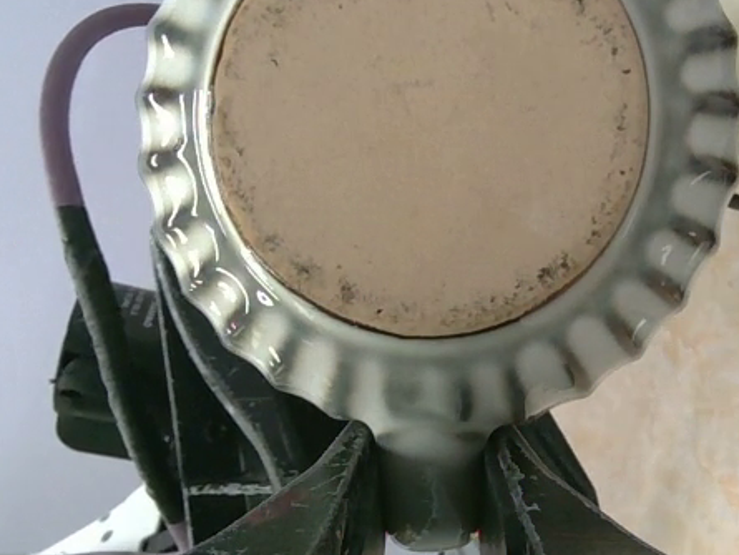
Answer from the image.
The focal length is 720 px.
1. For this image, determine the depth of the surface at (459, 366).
around 97 mm
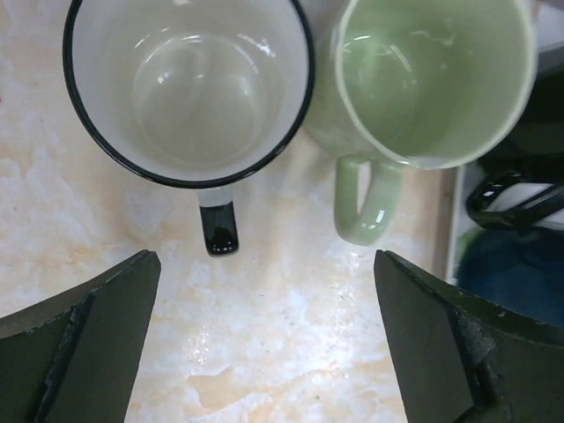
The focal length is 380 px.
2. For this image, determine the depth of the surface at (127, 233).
around 228 mm
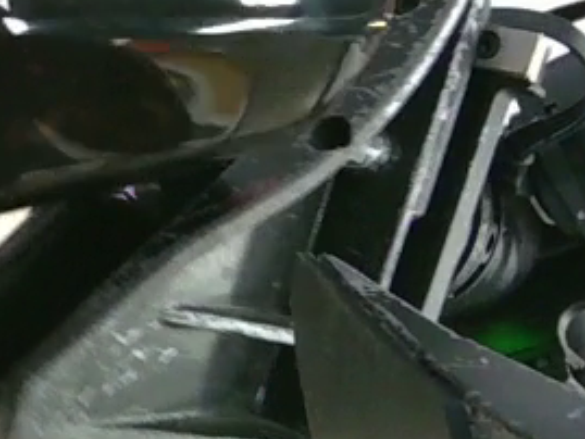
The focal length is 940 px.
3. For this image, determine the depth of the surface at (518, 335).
around 305 mm
